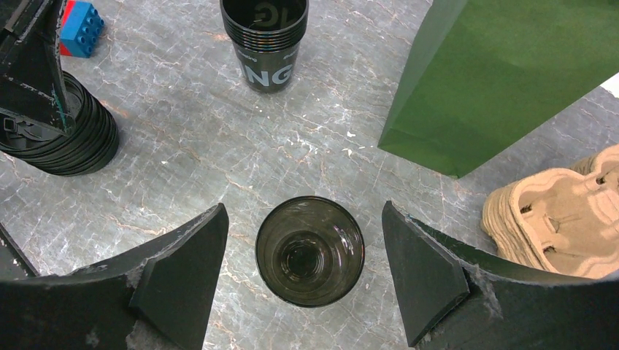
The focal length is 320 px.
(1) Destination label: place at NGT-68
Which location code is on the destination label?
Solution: NGT-68
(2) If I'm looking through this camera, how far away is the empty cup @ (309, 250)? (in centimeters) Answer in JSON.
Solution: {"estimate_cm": 34.1}
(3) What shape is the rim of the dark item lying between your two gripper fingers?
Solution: Its rim is round, like a circle.
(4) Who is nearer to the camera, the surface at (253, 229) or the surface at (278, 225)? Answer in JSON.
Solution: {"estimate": "surface at (278, 225)"}
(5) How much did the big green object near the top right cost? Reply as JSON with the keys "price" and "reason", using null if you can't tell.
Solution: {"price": null, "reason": "The price can't be told from the photo."}
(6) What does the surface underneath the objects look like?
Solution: Grey with pale, marble-like streaks
